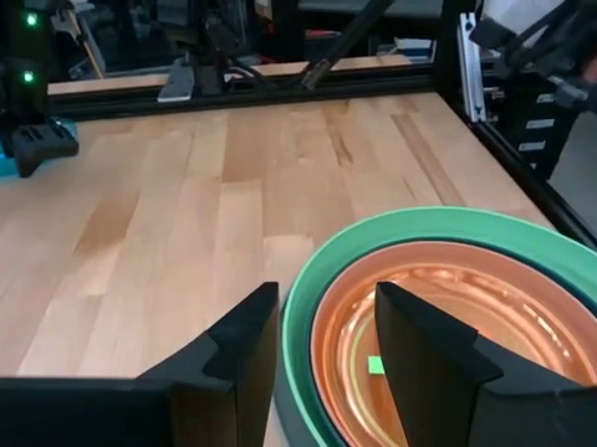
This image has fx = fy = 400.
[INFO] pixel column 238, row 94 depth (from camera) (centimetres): 61
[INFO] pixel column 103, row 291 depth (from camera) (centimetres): 35
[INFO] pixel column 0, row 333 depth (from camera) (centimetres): 32
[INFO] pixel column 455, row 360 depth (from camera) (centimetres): 6
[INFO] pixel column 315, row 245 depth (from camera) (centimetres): 38
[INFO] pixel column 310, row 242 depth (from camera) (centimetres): 39
